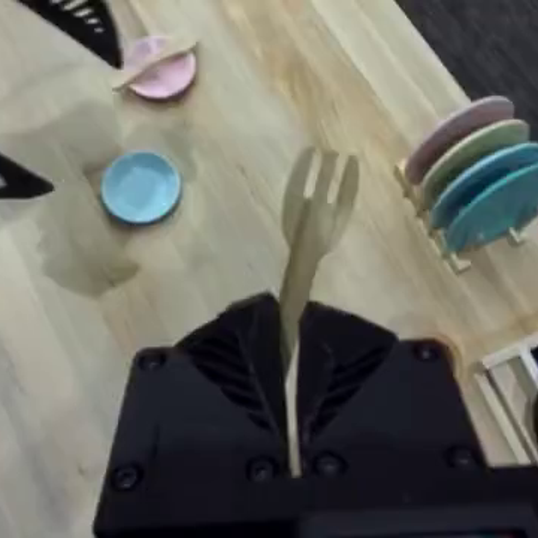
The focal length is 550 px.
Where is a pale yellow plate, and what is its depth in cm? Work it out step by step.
Pixel: (507, 133)
Endpoints: (422, 190), (521, 121)
Size in the image = √((521 - 422)² + (190 - 121)²) = 121 px
Real size ≈ 9.9 cm
Depth = focal length · real size / size in the image = 550 · 9.9 / 121 = 45.0 cm
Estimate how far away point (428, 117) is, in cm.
59.6
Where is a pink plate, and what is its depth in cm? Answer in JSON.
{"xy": [165, 81], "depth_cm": 59.2}
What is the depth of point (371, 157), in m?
0.581
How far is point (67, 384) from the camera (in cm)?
50.9
